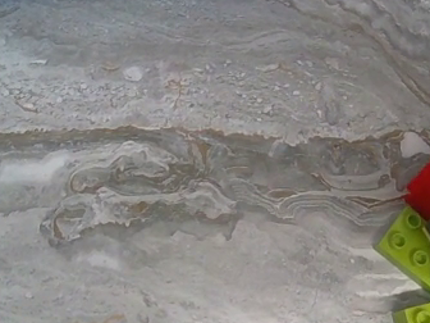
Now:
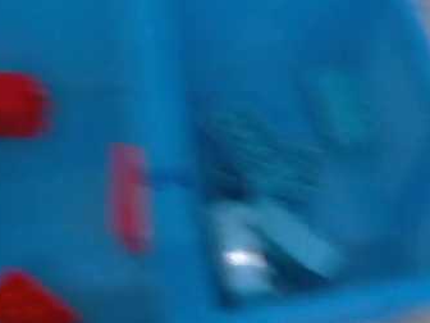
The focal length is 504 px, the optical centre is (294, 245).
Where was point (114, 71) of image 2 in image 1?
out of view
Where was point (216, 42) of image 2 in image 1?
out of view
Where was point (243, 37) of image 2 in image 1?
out of view
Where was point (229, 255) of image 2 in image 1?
out of view
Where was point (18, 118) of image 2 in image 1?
out of view
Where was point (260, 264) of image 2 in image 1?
out of view
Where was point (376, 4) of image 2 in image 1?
out of view
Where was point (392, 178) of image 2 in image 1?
out of view
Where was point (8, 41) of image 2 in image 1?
out of view
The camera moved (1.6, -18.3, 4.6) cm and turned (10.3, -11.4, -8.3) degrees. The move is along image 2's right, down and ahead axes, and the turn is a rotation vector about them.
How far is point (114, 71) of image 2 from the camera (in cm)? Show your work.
Match in image 1: out of view, so can't triangulate
Estimated depth ≈ 36.5 cm
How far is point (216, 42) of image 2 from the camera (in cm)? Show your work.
Match in image 1: out of view, so can't triangulate
Estimated depth ≈ 35.7 cm
